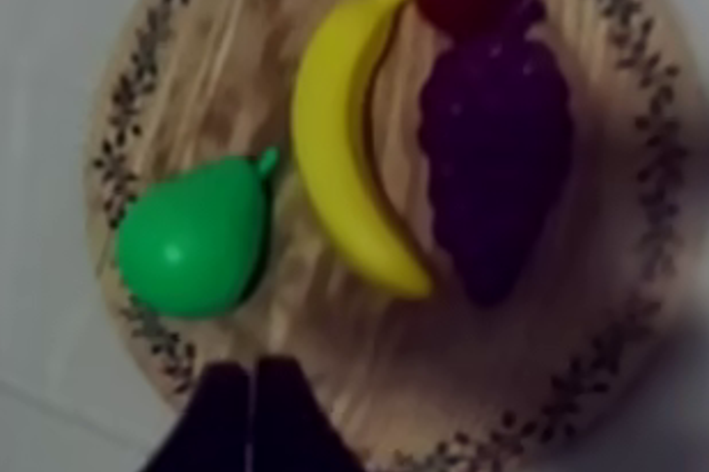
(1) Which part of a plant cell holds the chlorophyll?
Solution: The chloroplasts
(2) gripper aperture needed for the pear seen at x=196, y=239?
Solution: 7 cm
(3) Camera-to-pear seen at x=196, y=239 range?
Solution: 39 cm
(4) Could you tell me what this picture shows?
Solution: A gripper's dark jaws point at a round wooden board with a leafy border, holding a green toy pear, a yellow banana, purple grapes and part of a red object.
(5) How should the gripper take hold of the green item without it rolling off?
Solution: Gently, around its rounded body
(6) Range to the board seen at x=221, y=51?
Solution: 46 cm
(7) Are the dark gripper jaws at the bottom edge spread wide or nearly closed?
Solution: Nearly closed
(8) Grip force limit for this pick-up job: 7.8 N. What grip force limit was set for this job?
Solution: The grip force limit is 7.8 N.
